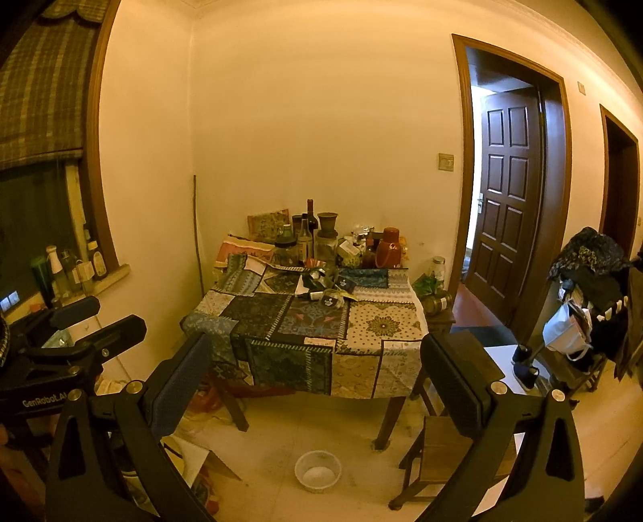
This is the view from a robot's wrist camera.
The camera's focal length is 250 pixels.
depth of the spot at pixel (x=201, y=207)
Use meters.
1.396
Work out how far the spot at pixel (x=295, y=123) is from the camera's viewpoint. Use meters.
1.118
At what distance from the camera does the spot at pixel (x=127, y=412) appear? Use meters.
0.052
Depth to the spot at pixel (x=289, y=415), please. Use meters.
1.149
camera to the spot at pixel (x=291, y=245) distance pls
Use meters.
1.002
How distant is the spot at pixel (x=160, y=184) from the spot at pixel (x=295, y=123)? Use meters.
0.779
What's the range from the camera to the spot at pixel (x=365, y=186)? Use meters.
1.191
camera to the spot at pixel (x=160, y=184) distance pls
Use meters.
1.080
